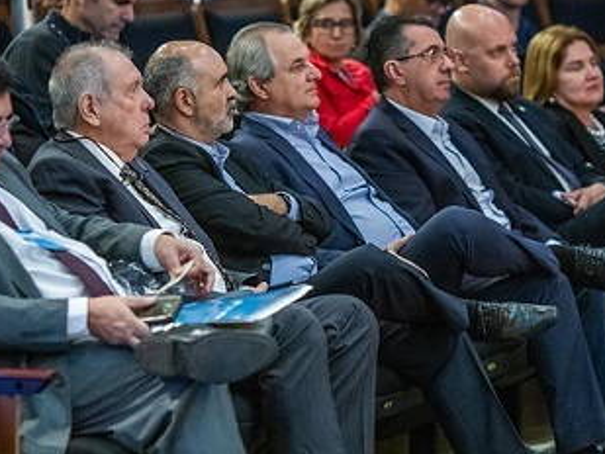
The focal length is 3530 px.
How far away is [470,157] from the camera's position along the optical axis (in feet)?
26.3

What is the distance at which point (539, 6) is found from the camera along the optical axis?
11011 mm

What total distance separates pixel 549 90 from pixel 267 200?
212 centimetres

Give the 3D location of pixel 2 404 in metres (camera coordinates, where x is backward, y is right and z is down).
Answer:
(-5.08, -0.43, 0.25)

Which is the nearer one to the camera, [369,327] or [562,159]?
[369,327]

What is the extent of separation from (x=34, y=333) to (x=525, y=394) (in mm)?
3238

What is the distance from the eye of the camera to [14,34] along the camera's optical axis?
8.69m

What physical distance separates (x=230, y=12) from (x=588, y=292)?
2137 millimetres

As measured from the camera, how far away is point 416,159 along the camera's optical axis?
7677 millimetres

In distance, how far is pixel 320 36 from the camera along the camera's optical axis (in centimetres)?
869

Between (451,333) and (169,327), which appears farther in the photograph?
(451,333)

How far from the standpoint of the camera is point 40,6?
9.48 metres

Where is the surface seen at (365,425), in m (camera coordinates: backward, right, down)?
(-6.09, 0.11, 0.34)

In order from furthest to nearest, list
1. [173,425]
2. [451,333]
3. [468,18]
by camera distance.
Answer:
1. [468,18]
2. [451,333]
3. [173,425]

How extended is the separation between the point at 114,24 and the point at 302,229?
1122 mm

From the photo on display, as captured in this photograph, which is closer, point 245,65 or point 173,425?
point 173,425

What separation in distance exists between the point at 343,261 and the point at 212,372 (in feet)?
4.37

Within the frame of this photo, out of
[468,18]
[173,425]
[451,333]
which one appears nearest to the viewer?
[173,425]

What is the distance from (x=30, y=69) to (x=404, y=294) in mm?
1407

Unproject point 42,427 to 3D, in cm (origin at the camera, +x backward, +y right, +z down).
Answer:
(-522, -38, 30)

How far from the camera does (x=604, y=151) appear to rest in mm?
8779

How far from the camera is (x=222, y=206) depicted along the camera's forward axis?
6.68 m

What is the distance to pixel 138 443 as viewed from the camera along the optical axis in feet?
17.4
